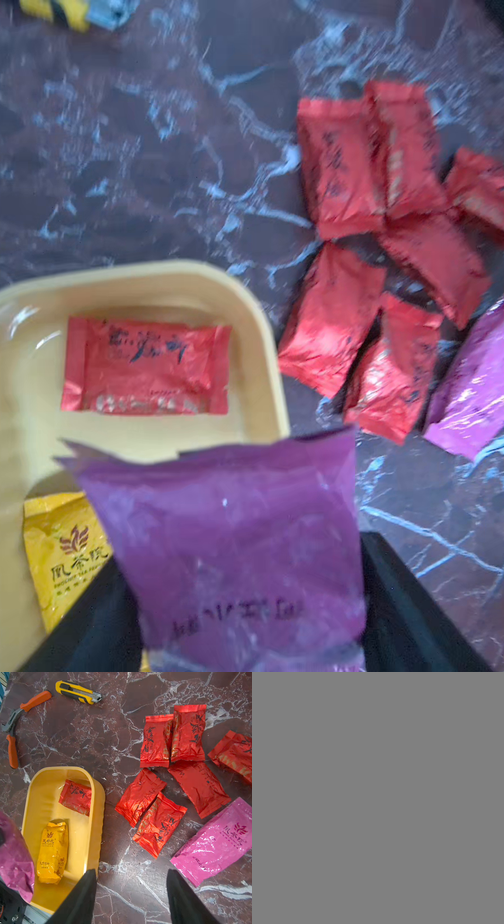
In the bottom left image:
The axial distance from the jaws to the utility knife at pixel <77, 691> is 36.7 cm.
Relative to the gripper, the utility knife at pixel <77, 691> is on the left.
